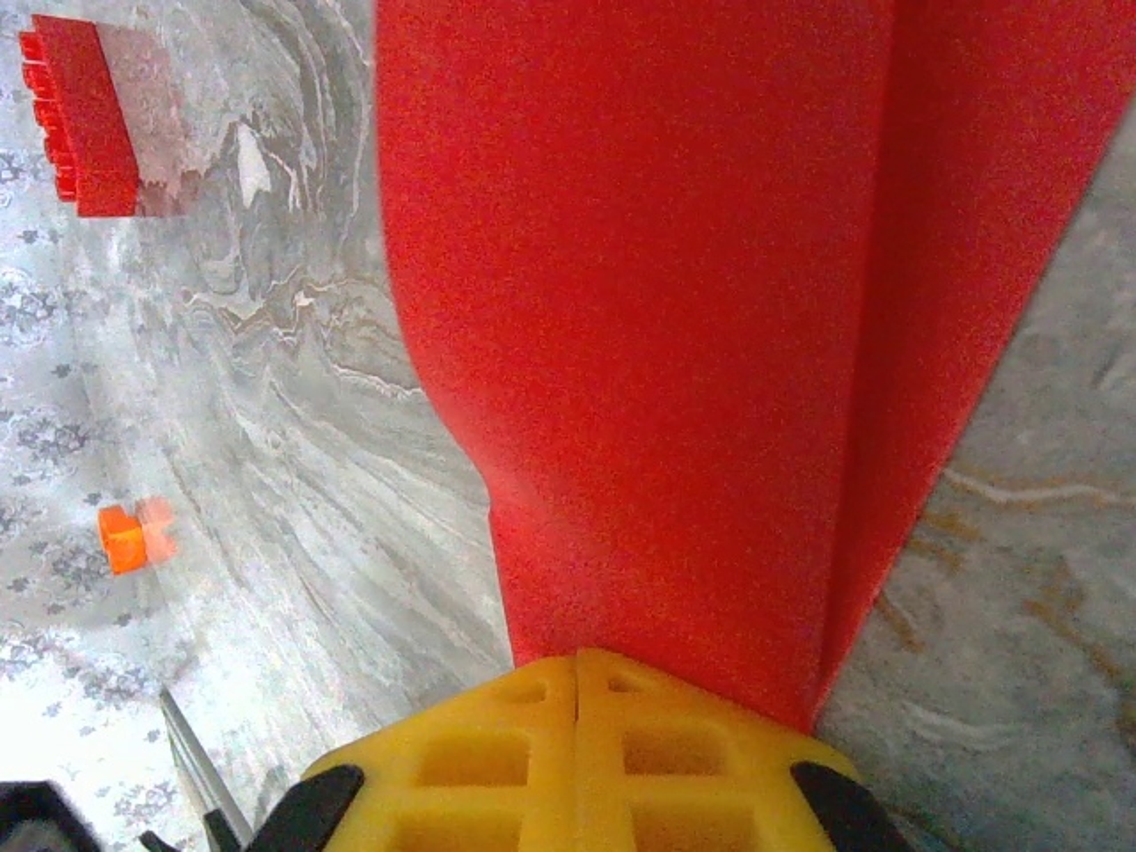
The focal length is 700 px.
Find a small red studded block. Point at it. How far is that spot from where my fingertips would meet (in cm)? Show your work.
Where the fingertips would meet: pixel (578, 689), depth ≈ 9.3 cm
Small red studded block: pixel (89, 149), depth ≈ 24.5 cm
Forward = object depth − fingertip depth = 24.5 − 9.3 = 15.2 cm
Right of the fingertips ≈ -17.3 cm
Down from the fingertips ≈ -13.4 cm
Distance = √(forward² + right² + down²) = √(15.2² + (-17.3)² + (-13.4)²) = 26.6 cm
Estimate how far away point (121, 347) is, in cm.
37.4
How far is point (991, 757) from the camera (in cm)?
5.6
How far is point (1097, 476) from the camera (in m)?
0.047
